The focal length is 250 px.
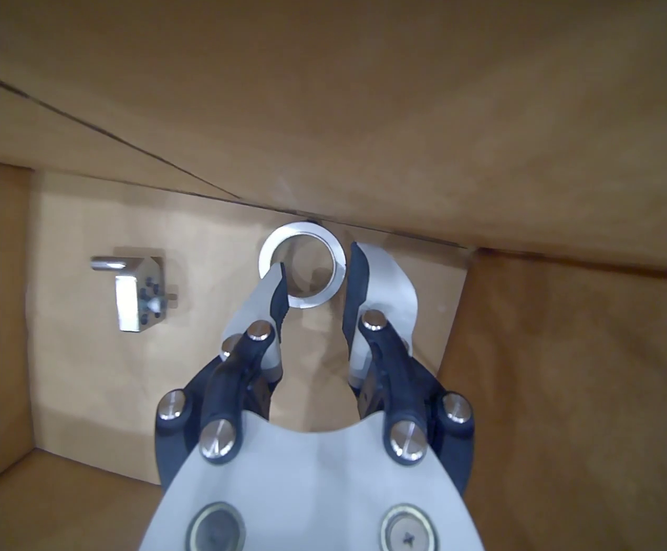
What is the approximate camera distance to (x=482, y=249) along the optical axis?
0.149m

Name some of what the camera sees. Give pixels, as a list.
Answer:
- metal ring (290,230)

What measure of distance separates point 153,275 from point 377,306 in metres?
0.139

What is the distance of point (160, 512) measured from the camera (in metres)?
0.047

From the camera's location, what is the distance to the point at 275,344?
0.087 metres

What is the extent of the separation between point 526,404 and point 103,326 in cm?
24.5

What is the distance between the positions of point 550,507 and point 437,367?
0.091 meters

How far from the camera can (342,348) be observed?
166 mm

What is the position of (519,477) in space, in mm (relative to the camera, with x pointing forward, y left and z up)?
(97, -75, -81)

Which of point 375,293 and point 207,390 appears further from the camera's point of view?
point 375,293

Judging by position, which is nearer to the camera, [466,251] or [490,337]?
[490,337]

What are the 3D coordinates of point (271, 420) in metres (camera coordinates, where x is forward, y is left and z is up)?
(0.174, 0.044, -0.101)

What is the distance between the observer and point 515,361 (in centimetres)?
11.3

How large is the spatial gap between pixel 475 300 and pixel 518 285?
0.031m

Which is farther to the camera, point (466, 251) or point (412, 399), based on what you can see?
point (466, 251)

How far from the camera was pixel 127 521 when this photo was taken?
0.150 metres

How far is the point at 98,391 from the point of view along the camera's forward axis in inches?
6.55

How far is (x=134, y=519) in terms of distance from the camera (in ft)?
0.500
